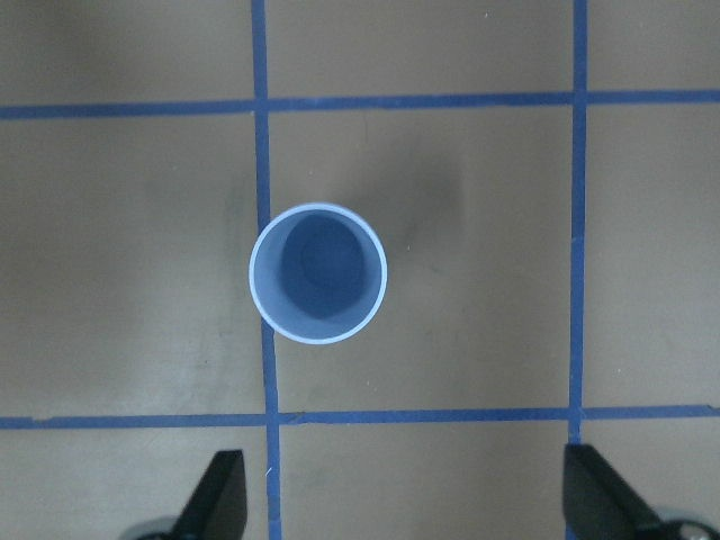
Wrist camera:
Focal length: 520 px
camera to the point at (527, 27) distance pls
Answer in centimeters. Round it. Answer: 38 cm
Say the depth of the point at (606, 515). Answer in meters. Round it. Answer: 0.12 m
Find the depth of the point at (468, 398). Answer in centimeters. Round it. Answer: 41 cm
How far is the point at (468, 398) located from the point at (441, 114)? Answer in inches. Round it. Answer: 9 in
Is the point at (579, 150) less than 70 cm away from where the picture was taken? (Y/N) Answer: Y
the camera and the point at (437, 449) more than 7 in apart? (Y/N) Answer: Y
